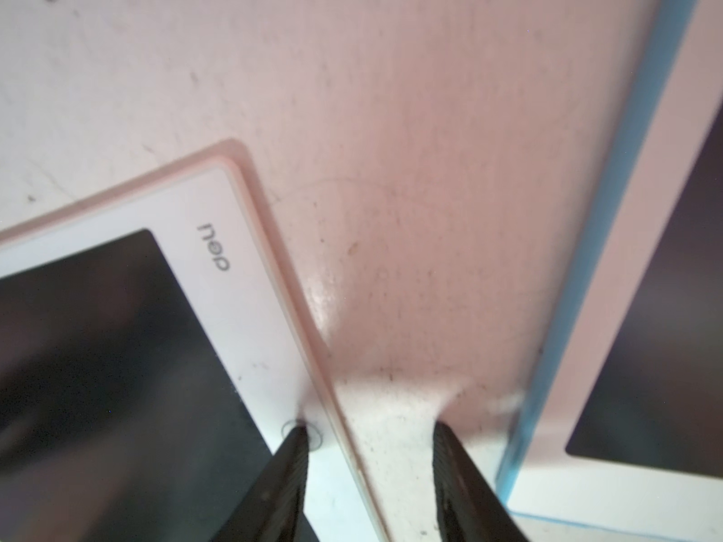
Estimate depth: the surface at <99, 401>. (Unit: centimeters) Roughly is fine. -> about 11 cm
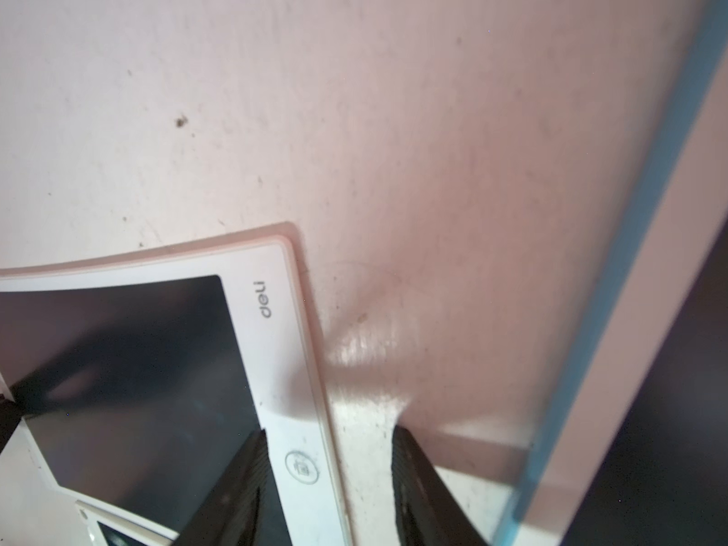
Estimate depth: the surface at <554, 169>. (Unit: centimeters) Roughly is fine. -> about 7 cm
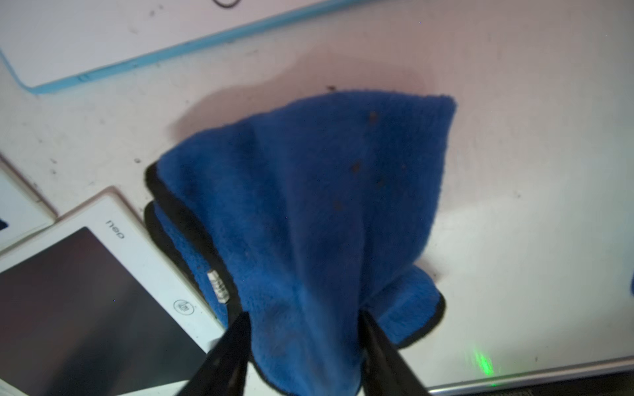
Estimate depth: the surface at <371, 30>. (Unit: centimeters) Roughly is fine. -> about 8 cm
